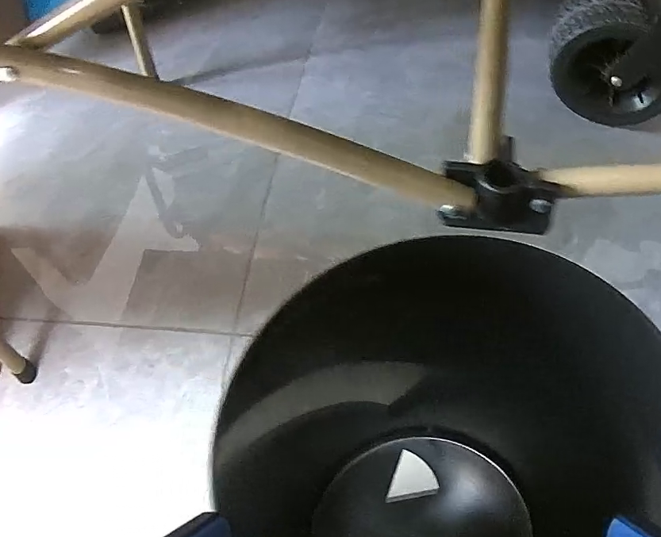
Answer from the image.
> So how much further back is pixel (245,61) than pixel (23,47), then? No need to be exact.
About 594 mm.
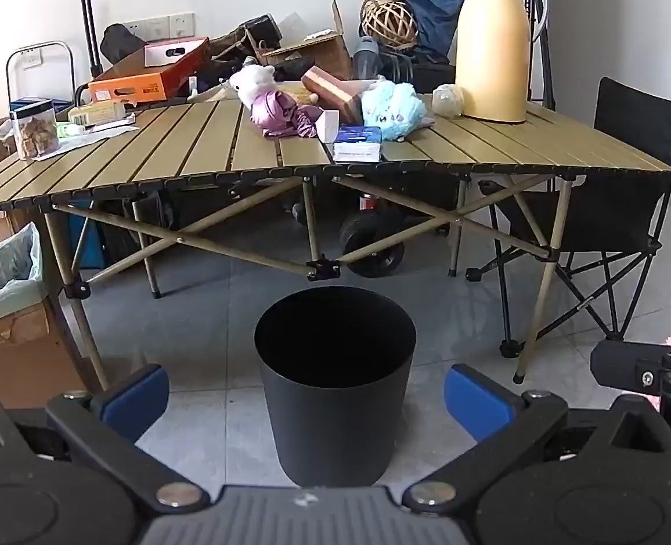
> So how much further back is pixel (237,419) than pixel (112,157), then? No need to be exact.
About 226 mm.
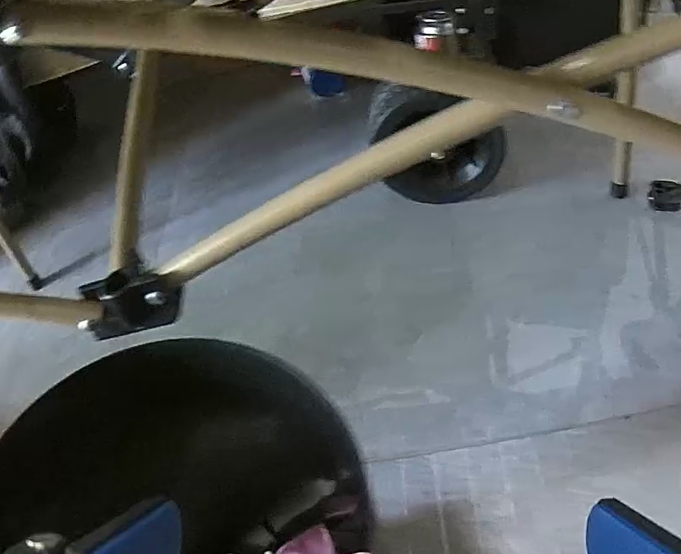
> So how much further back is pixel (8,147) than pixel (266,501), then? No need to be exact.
About 327 mm.
